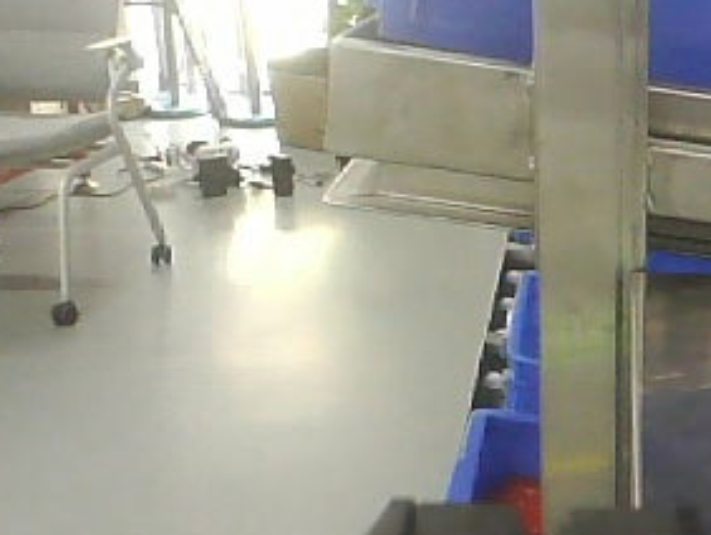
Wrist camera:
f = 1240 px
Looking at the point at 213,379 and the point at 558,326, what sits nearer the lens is the point at 558,326.
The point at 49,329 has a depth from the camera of 2.7 meters.
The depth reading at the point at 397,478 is 1.9 meters.
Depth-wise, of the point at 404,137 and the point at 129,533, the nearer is the point at 404,137.
